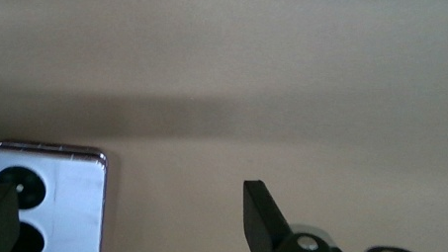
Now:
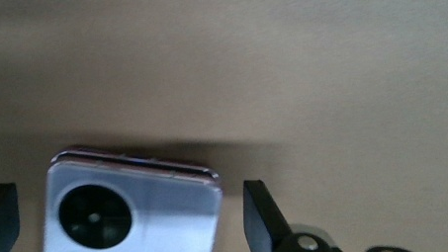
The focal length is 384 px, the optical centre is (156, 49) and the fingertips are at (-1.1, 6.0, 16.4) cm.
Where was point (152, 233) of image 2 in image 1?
[61, 198]
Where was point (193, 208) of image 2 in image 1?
[87, 179]
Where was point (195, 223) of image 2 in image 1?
[89, 190]
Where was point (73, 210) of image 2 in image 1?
[5, 184]
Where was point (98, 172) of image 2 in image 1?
[20, 158]
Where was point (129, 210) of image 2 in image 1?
[43, 183]
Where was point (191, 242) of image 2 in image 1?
[88, 203]
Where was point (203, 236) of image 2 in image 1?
[96, 198]
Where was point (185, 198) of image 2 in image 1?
[82, 173]
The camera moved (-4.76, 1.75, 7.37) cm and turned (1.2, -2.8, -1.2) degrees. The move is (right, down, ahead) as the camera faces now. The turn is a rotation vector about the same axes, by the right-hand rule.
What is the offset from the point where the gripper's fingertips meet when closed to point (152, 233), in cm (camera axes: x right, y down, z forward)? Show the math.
Match in image 1: (61, 198)
Lens distortion: small
Corrected for the turn = (61, 198) rotated by (-1.2, 2.8, 1.2) degrees = (77, 204)
Parallax in x = 77 - 152 = -75 px
Pixels from centre = 77 - 156 = -79 px
Depth = (focal length × move right - pixels from centre × move ahead) / parallax = (384 × (-4.76) - (-79) × 7.37) / (-75) = (-1827.84 - (-582.23)) / (-75) = -1245.61 / (-75) = 16.6 cm
Right of the camera = (x - centre x) × depth / focal length = (152 - 156) × 16.6 / 384 = -0.2 cm
Down from the camera = (y - centre y) × depth / focal length = (233 - 49) × 16.6 / 384 = 8.0 cm
Offset = (right, down, depth) - fingertips = (-0.2, 8.0, 16.6) - (-1.1, 6.0, 16.4) = (0.9, 2.0, 0.2) cm
If I closed now, would that point be between the fingertips? no
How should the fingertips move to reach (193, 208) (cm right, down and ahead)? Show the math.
Match in image 1: (87, 179)
Lens distortion: small
Corrected for the turn = (87, 179) rotated by (-1.2, 2.8, 1.2) degrees = (103, 186)
Parallax in x = 103 - 193 = -90 px
Pixels from centre = 103 - 156 = -53 px
Depth = (focal length × move right - pixels from centre × move ahead) / parallax = (384 × (-4.76) - (-53) × 7.37) / (-90) = (-1827.84 - (-390.61)) / (-90) = -1437.23 / (-90) = 16.0 cm
Right of the camera = (x - centre x) × depth / focal length = (193 - 156) × 16.0 / 384 = 1.5 cm
Down from the camera = (y - centre y) × depth / focal length = (208 - 49) × 16.0 / 384 = 6.6 cm
Offset = (right, down, depth) - fingertips = (1.5, 6.6, 16.0) - (-1.1, 6.0, 16.4) = (2.6, 0.6, -0.4) cm
If I closed now, would that point be between the fingertips? maybe
